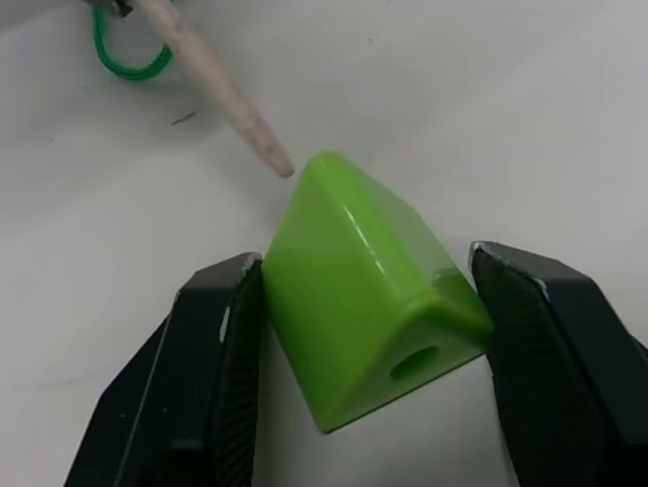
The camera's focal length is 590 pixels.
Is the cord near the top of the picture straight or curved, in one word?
curved
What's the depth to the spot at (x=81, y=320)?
approximately 10.1 cm
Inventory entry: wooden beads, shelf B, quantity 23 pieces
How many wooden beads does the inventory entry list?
23 pieces
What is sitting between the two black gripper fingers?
a green triangular block
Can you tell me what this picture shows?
Two black gripper fingers are on either side of a shiny green wedge-shaped block with a hole in its end, with a pale pointed stick and a green cord nearby on a whitish surface.
